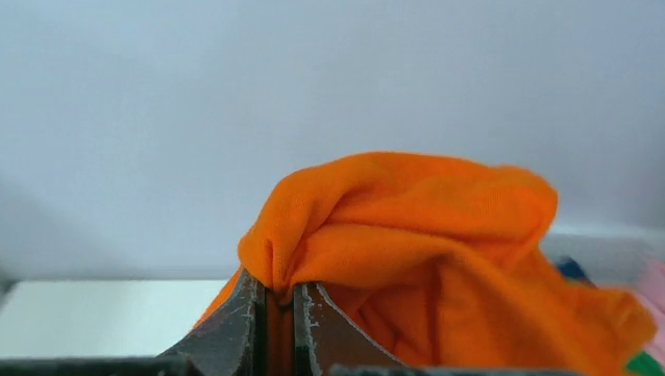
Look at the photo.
| distance from the spot at pixel column 515, row 120 to the spot at pixel column 324, row 355 (inches) | 19.7 |
| the spot at pixel column 579, row 24 distance from the spot at pixel column 190, row 190 (inches) | 20.1 |
| closer: the spot at pixel column 290, row 66 or the spot at pixel column 190, row 190 | spot at pixel column 290, row 66 |
| distance camera to the spot at pixel column 324, row 355 (inches) | 2.9 |
| 3D distance between the spot at pixel column 290, row 66 and the spot at pixel column 131, row 245 (inches) | 19.0 |
